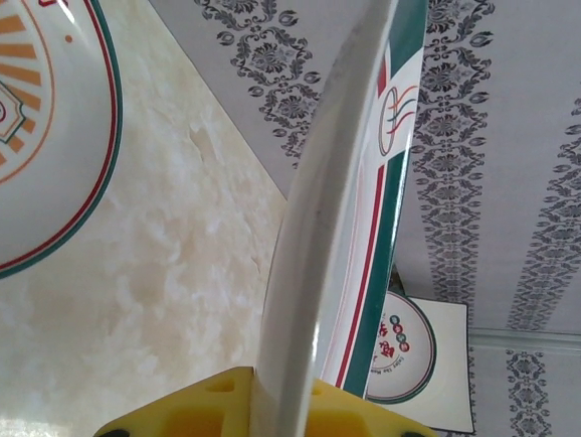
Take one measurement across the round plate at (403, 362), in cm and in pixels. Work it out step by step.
Physical span ≈ 16.0 cm
Edges: (396, 402), (415, 304)
Apparent span = √((415 - 396)² + (402 - 304)²) = 100 px
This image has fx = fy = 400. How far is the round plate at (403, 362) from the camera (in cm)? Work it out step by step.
Distance = focal length × physical span / apparent span = 400 × 16.0 / 100 = 64.0 cm
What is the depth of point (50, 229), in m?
0.226
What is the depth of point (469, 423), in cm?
61.7
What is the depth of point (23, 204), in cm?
21.3
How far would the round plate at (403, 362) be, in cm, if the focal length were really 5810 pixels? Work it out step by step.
Distance = focal length × physical span / apparent span = 5810 × 16.0 / 100 = 929.6 cm
